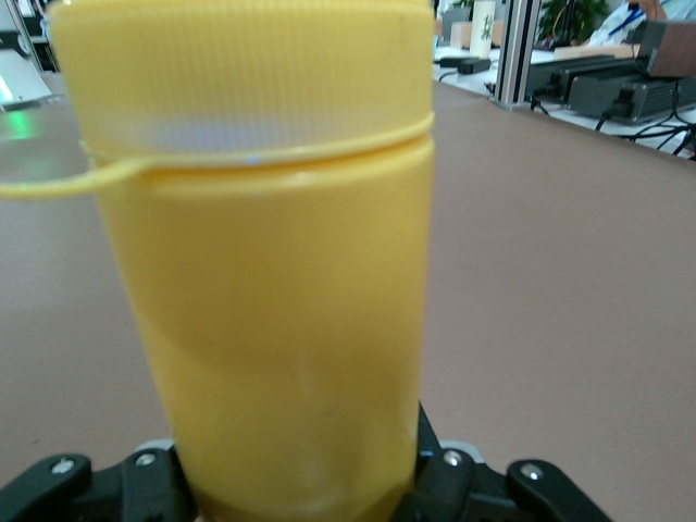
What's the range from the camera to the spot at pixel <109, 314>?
Somewhere near 274 millimetres.
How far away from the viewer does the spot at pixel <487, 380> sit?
212 millimetres from the camera.
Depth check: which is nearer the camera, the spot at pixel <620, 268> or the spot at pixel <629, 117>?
The spot at pixel <620, 268> is closest.
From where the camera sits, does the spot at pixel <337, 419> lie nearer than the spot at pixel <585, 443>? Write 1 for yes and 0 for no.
1
